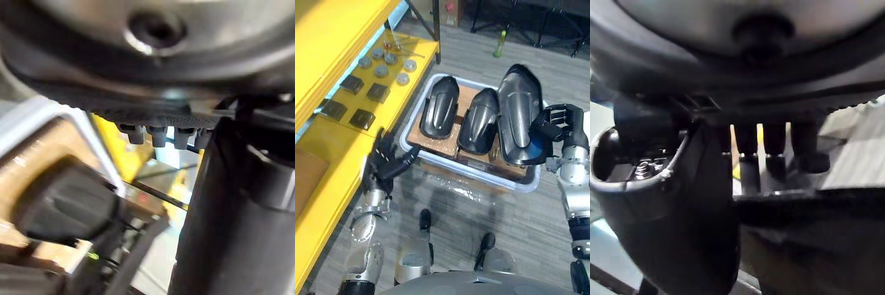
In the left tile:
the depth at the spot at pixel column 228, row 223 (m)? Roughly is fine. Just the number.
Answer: 0.06
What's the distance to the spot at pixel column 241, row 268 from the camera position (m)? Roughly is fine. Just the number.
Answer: 0.06
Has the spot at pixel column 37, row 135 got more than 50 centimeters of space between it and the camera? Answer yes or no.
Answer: No.
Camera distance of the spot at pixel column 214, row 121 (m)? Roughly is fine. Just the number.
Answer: 0.07
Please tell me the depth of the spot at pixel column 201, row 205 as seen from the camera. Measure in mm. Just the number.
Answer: 66
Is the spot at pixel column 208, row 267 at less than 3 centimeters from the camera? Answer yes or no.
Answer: No.
